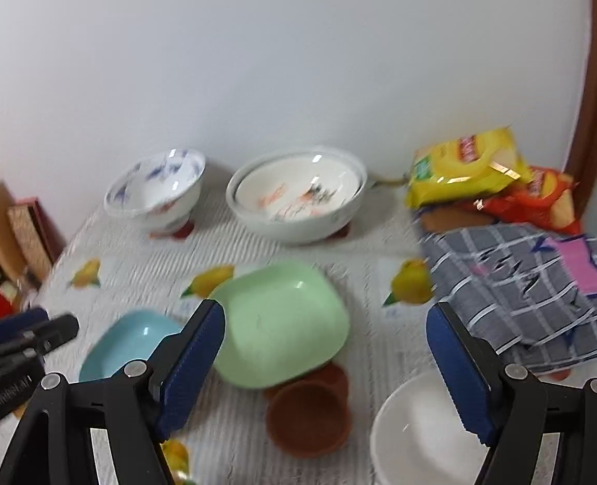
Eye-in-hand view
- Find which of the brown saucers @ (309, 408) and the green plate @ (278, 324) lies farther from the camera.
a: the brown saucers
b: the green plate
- b: the green plate
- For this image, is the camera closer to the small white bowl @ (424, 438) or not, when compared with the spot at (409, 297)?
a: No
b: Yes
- b: Yes
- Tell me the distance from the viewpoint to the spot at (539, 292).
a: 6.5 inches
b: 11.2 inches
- b: 11.2 inches
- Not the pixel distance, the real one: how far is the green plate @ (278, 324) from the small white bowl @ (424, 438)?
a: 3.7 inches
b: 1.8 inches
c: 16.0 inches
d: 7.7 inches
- d: 7.7 inches
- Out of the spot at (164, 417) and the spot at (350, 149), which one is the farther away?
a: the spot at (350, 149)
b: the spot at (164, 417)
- a: the spot at (350, 149)
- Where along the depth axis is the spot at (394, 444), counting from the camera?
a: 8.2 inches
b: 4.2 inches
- a: 8.2 inches
